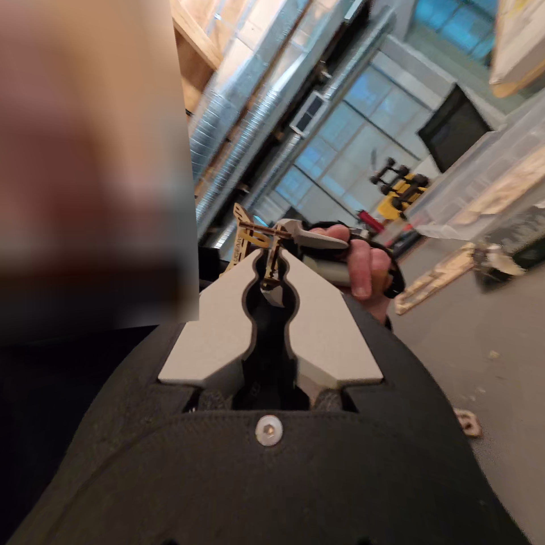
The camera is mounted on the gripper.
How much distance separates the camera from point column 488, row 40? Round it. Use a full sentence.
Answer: Relative to the camera, point column 488, row 40 sits at a depth of 373 cm.
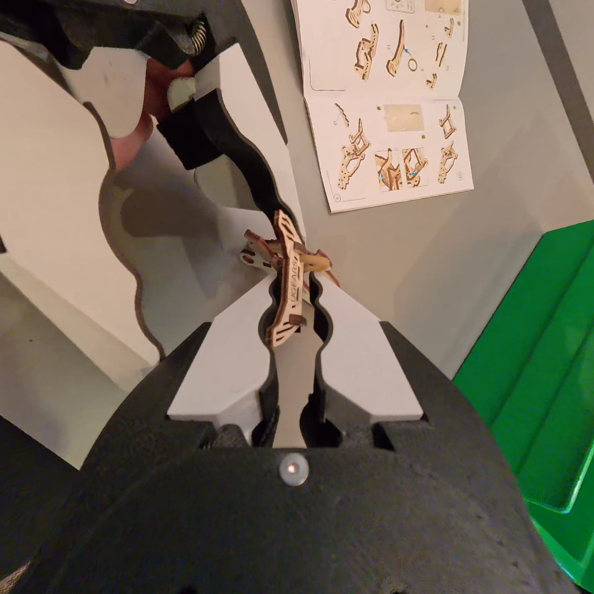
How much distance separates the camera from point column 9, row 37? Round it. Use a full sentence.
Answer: Relative to the camera, point column 9, row 37 sits at a depth of 6 cm.
